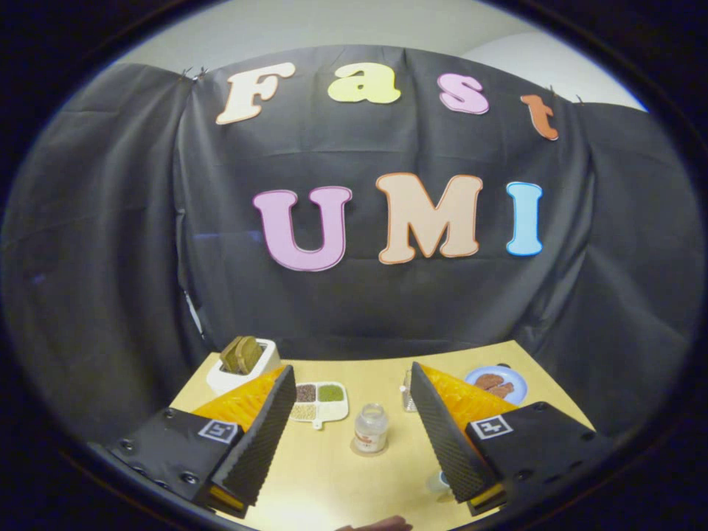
(1) So how far away from us is the boxy white toaster at x=231, y=382 in this picture? A rough figure will do.
Solution: 40 cm.
(2) So how far away from us is the surface at x=332, y=201 in this picture? A rough figure will do.
Solution: 69 cm.
(3) So how far away from us is the small rounded bottle at x=371, y=428 in this picture? A rough figure will do.
Solution: 31 cm.
(4) So how far away from us is the round blue plate at x=520, y=386 in this picture? A rough figure will do.
Solution: 46 cm.
(5) So how far away from us is the surface at x=411, y=189 in this picture? A rough figure will do.
Solution: 67 cm.
(6) So how far away from us is the surface at x=388, y=449 in this picture? A rough figure will do.
Solution: 36 cm.
(7) need distance the round blue plate at x=520, y=386 to the boxy white toaster at x=231, y=382
A rough figure will do.
Solution: 73 cm.
